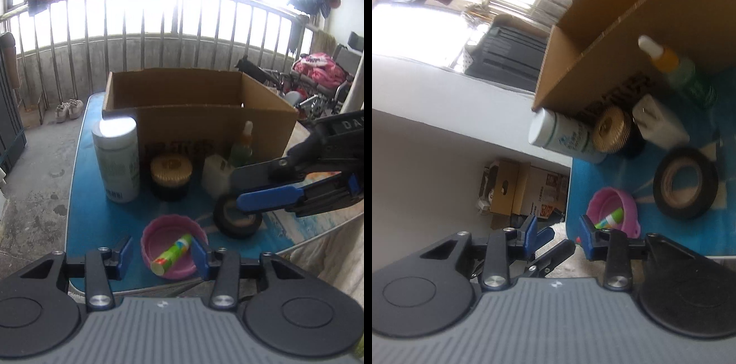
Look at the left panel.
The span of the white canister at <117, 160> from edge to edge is five centimetres.
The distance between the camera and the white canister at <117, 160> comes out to twenty-three centimetres.
